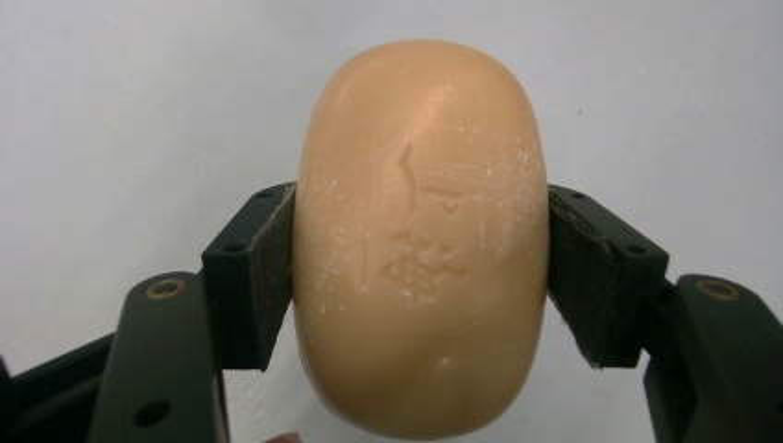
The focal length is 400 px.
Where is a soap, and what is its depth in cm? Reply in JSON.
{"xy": [421, 205], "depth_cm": 7.7}
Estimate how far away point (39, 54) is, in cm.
19.0
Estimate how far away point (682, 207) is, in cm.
17.9
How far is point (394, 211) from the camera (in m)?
0.077
